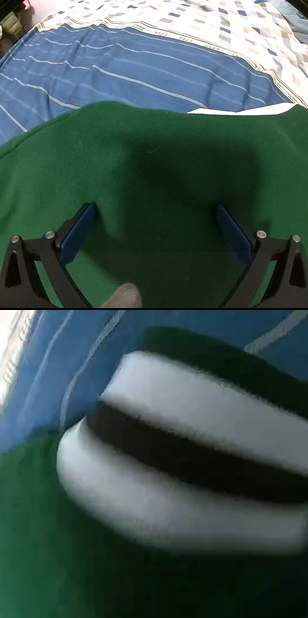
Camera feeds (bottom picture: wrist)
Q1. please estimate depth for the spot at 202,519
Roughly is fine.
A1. ~0.09 m

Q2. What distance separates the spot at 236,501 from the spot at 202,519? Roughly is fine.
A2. ~0.01 m

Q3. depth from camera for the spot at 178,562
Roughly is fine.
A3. ~0.09 m

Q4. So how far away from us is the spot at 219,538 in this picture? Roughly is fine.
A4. ~0.09 m

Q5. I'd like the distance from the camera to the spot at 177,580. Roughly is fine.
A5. ~0.09 m

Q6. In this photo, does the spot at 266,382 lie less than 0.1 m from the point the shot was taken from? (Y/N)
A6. Y

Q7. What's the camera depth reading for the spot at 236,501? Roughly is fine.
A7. ~0.08 m

